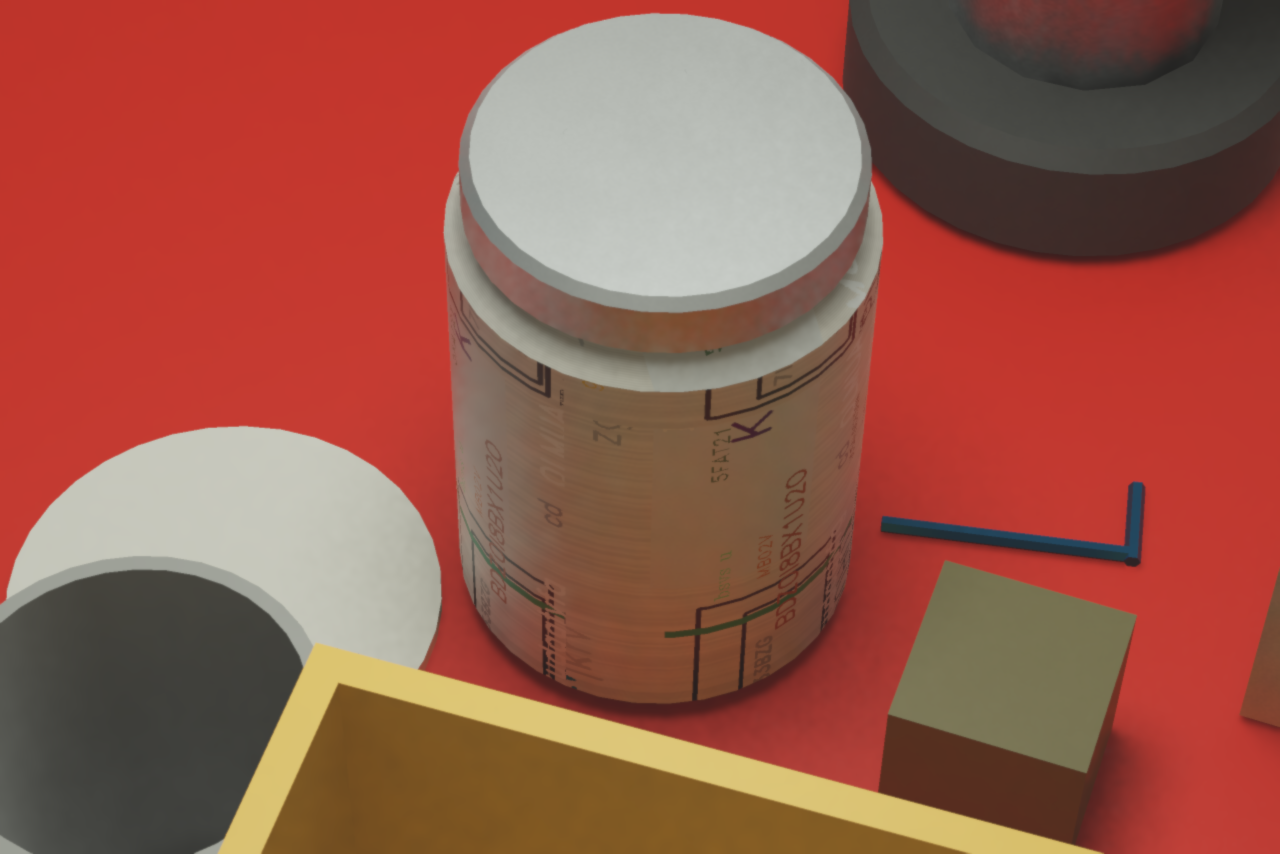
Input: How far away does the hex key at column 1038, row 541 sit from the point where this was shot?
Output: 27.3 in
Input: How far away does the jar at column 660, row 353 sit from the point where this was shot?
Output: 23.0 in
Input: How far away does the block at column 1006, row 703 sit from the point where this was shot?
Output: 24.5 in
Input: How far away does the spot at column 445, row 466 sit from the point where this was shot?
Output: 27.9 in
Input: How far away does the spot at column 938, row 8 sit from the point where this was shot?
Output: 29.6 in
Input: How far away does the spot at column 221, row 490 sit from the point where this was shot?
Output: 27.5 in
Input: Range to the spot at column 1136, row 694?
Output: 26.5 in
